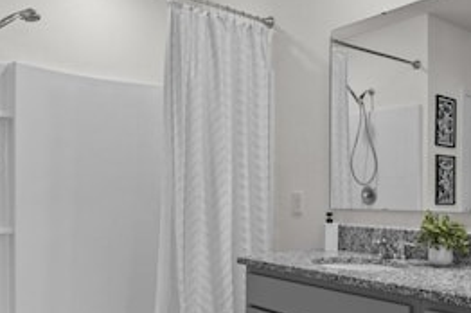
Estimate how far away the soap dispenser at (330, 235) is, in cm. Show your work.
Edges: (331, 211), (330, 254)
Physical span: about 20.2 cm
Span in pixels = sqrt((331 - 330)^2 + (254 - 211)^2) = 43 px
Focal length: about 530 px
Distance from the camera = focal length * physical span / span in pixels = 530 * 20.2 / 43 = 249.0 cm
